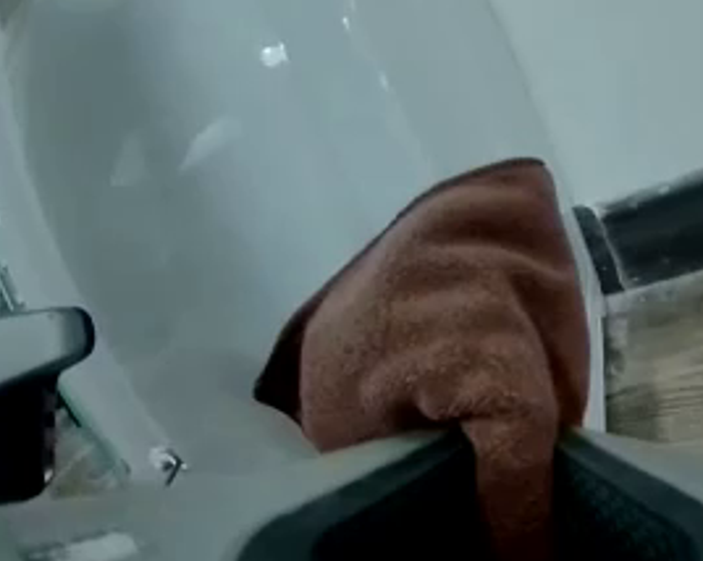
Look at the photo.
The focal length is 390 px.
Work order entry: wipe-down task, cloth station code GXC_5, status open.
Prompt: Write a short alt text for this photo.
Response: A robotic gripper pinching a cloth beside a shiny curved surface.

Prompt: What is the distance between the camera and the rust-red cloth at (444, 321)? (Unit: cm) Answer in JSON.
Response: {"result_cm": 10.4}

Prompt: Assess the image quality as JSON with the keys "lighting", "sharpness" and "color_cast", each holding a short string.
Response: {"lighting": "dim, with a few bright reflections", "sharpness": "soft and slightly blurry", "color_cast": "cool blue-green"}

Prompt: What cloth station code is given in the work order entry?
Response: GXC_5

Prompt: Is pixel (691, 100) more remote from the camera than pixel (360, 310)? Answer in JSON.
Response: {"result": true}

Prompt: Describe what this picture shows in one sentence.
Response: A gripper holds a reddish-brown cloth against a smooth, glossy white surface, with a dark strip and a wood-look surface at the right.

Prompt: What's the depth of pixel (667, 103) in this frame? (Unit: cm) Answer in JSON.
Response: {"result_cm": 23.1}

